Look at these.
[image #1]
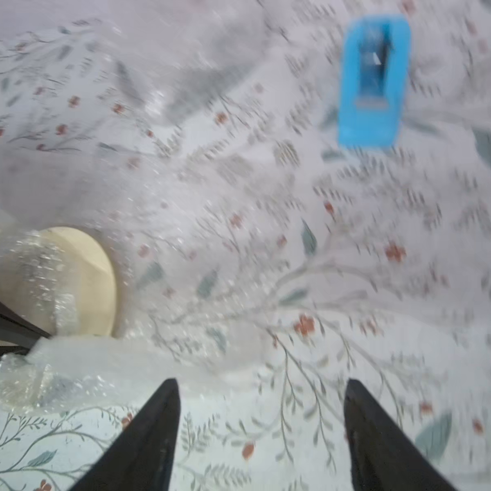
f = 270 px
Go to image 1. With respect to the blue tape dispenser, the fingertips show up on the left side of the frame.
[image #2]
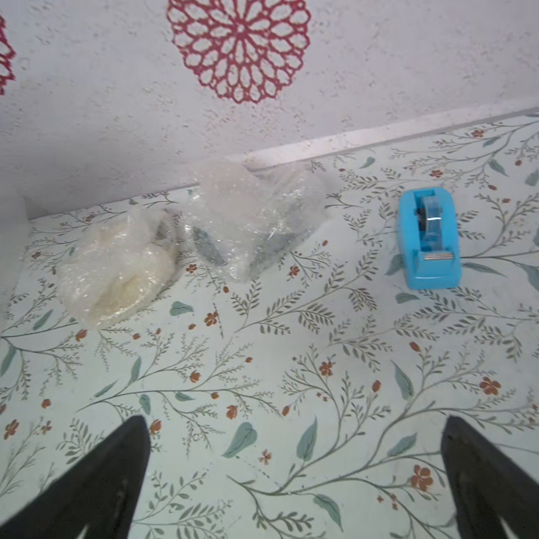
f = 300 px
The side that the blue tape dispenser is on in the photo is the right.
